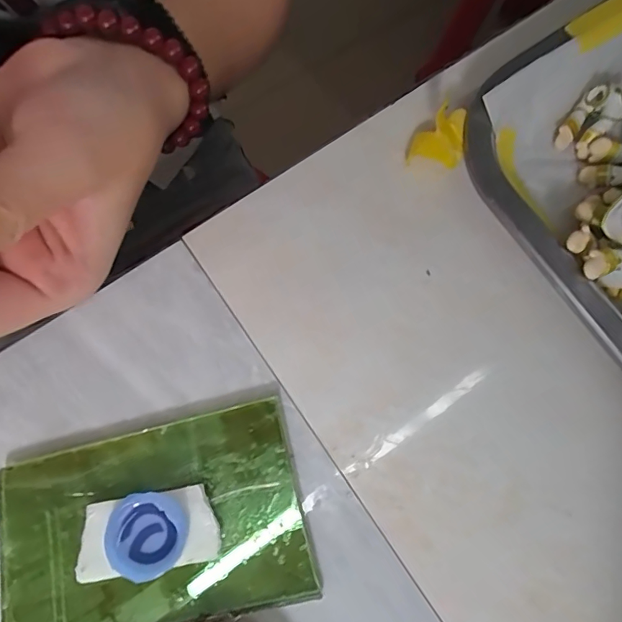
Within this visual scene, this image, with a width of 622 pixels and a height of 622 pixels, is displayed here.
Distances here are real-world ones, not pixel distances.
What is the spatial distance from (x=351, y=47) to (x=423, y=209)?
1100 mm

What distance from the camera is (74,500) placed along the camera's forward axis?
0.158 metres

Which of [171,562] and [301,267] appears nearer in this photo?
[171,562]

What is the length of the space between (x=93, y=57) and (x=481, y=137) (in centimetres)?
14.4

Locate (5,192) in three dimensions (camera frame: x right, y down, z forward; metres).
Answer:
(-0.077, -0.030, 0.114)

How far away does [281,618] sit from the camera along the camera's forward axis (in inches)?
6.14

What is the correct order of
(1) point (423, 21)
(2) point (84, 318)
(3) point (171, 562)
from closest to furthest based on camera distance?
1. (3) point (171, 562)
2. (2) point (84, 318)
3. (1) point (423, 21)

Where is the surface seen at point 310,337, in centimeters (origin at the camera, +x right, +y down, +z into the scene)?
(0.0, 1.0, 18.0)

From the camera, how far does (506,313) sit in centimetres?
17.3

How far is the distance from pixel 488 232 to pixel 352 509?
0.379 ft

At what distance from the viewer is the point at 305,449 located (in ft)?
0.554

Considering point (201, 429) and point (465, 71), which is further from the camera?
point (465, 71)

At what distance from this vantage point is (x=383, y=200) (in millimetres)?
190

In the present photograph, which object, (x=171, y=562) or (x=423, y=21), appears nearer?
(x=171, y=562)

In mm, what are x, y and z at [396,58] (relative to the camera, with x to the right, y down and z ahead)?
(193, -571, 1026)

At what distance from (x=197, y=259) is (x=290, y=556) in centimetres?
11.6

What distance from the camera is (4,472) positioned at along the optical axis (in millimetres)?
161

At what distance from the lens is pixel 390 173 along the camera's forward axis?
192mm

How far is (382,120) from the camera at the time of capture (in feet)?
0.641

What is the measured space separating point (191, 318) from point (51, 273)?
50mm

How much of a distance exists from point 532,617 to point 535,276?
0.120 meters

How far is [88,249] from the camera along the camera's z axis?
0.154 meters

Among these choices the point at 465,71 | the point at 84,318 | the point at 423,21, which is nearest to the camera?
the point at 84,318
